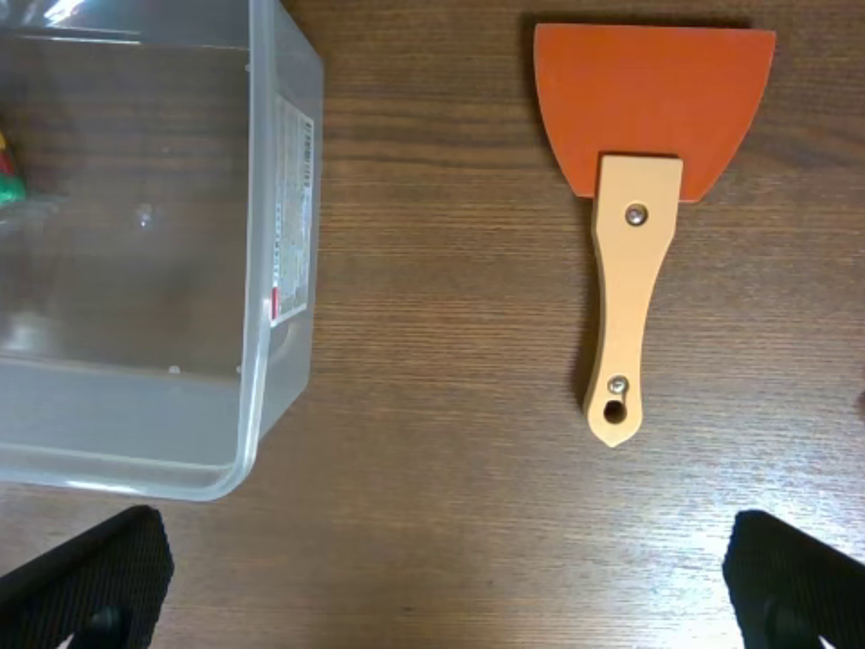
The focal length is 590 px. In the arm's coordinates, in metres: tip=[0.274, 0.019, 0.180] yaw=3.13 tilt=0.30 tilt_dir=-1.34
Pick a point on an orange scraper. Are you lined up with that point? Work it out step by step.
Orange scraper: at (649, 89)
Going straight down, the gripper lands at: (473, 341)
Error right in the image ≈ 0.074 m
Error up in the image ≈ 0.113 m
Image right, in the arm's axes = (cos(yaw), sin(yaw)) = (cos(3.13), sin(3.13)) = (-1.000, 0.012)
Image up, in the arm's axes = (-sin(yaw), cos(yaw)) = (-0.012, -1.000)
Move = error right · image right + error up · image up = 0.074 · (-1.000, 0.012) + 0.113 · (-0.012, -1.000) = (-0.075, -0.112) m
Target = tip + move = (0.274, 0.019) + (-0.075, -0.112) = (0.199, -0.093) m
Length of the move = √((-0.075)² + (-0.112)²) = 0.135 m
Lined up (within 0.02 m)? 0.135 ≥ 0.02, so no
